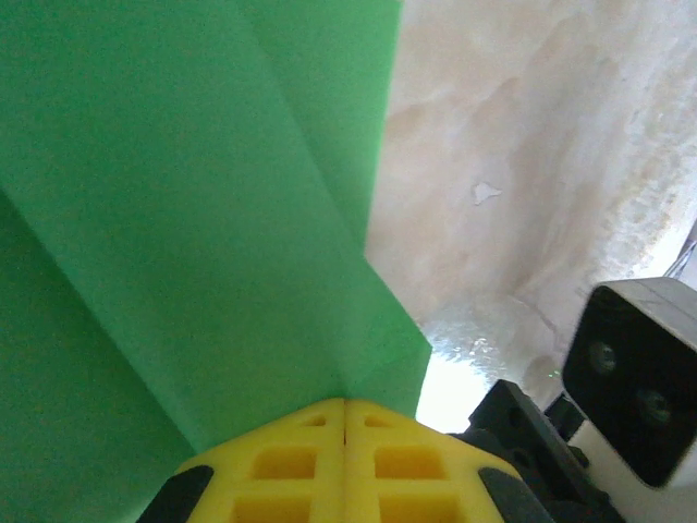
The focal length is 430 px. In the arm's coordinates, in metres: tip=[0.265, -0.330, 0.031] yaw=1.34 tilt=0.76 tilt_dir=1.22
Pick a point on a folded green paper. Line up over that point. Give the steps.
Folded green paper: at (197, 218)
Spot straight below the gripper: (311, 392)
Offset right in the image ≈ -0.020 m
Offset up in the image ≈ 0.052 m
Image right, in the arm's axes = (cos(yaw), sin(yaw)) = (cos(1.34), sin(1.34)) = (0.229, 0.973)
Image up, in the arm's axes = (-sin(yaw), cos(yaw)) = (-0.973, 0.229)
Move = offset right × image right + offset up × image up = -0.020 × (0.229, 0.973) + 0.052 × (-0.973, 0.229) = (-0.055, -0.008) m
New position = tip + move = (0.265, -0.330) + (-0.055, -0.008) = (0.210, -0.338) m
Length of the move = √((-0.055)² + (-0.008)²) = 0.056 m
Lined up before the move (within 0.02 m)? 0.056 ≥ 0.02, so no
